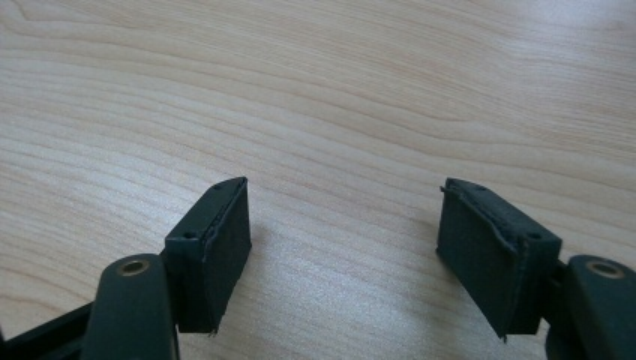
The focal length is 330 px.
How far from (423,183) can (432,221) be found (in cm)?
1.5

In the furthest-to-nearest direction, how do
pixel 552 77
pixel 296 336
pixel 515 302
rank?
pixel 552 77
pixel 296 336
pixel 515 302

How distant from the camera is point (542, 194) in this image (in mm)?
116

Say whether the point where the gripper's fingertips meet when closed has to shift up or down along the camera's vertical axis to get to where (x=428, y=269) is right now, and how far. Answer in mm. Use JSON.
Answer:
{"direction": "down", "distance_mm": 22}

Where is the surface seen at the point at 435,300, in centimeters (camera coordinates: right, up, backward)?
(3.6, -3.7, -9.8)

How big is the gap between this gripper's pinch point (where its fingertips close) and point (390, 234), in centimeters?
2.0

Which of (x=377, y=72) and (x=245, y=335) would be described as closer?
(x=245, y=335)

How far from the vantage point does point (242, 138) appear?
0.420ft

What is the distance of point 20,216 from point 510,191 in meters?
0.172

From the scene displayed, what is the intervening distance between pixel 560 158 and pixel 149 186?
6.05 inches

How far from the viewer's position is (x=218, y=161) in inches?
4.84

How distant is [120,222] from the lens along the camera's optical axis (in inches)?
4.35

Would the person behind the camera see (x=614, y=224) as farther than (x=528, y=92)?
No

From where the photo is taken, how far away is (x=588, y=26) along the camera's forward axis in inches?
6.42

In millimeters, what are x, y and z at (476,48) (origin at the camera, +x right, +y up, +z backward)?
(76, 62, -155)

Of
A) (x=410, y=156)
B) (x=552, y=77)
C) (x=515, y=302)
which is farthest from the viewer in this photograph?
(x=552, y=77)

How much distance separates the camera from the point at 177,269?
0.064 m

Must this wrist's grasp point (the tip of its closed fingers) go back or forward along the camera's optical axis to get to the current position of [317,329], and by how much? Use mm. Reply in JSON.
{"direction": "back", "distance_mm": 18}

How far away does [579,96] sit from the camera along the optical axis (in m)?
0.139

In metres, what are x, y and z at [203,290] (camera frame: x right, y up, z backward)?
(-0.023, -0.022, -0.065)

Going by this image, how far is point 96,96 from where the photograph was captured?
0.457 feet

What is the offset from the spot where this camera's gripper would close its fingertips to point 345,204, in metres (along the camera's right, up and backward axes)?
(0.001, -0.002, -0.002)

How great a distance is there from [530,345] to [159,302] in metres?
0.085

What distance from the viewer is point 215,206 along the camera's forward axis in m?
0.076

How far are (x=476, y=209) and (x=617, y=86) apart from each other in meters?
0.126

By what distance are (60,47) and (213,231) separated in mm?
152

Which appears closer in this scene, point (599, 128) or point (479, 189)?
point (479, 189)
